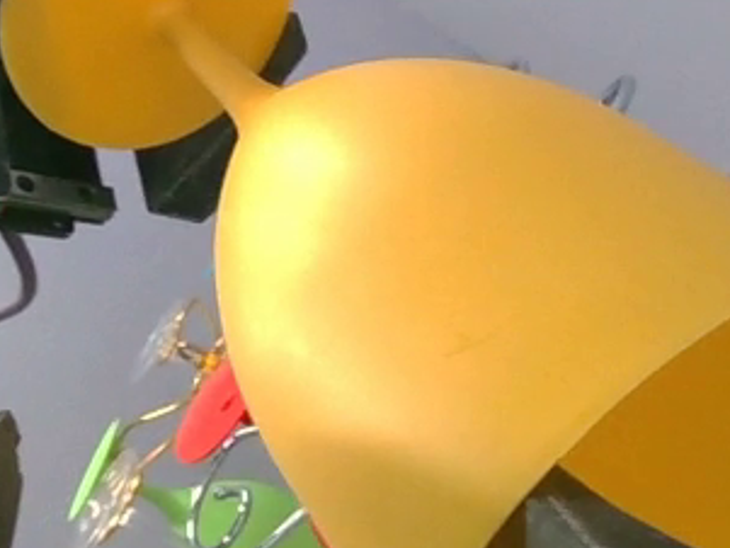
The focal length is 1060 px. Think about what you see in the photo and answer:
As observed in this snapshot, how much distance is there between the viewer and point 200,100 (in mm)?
261

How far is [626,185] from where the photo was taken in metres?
0.136

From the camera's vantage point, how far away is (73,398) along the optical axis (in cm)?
85.5

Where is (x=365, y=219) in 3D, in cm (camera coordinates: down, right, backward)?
(-0.7, 0.0, -14.3)

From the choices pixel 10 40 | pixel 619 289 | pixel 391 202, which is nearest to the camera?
pixel 619 289

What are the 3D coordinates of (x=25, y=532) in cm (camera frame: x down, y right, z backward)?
(21.1, -27.8, -83.3)

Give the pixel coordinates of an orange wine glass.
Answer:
(493,314)

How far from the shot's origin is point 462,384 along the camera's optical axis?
0.404 ft

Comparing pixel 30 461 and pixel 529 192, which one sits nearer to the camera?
pixel 529 192

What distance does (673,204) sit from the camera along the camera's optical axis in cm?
13.3

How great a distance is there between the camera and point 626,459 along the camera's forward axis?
0.178 meters

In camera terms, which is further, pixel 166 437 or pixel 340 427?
pixel 166 437

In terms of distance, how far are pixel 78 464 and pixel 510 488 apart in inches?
31.08

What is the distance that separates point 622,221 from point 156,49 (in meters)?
0.149

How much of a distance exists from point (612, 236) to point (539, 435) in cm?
2.7

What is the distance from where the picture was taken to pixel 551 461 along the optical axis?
0.115m

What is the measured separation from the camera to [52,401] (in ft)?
2.787
